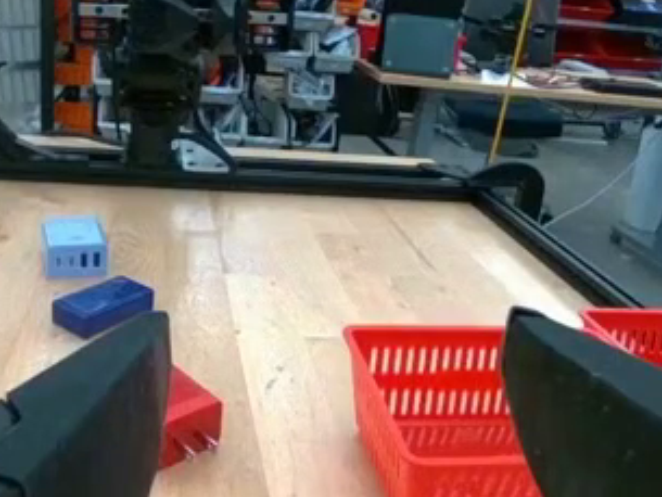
Out of the tray at x=463, y=439 and pixel x=595, y=42, the one further from the camera is pixel x=595, y=42.
Measured from the camera, the farther of pixel x=480, y=476 and pixel x=554, y=326 is pixel x=480, y=476.
Relative to the camera, pixel x=150, y=246 sits at a depth of 23 inches.
The image puts pixel x=409, y=283 at a depth of 23 inches.
Pixel x=446, y=3 is at a depth of 91 inches.
Pixel x=565, y=313 sits 23 inches from the camera.
The real-world distance between pixel x=150, y=246 and the tray at x=463, y=439 is approximately 12 inches.
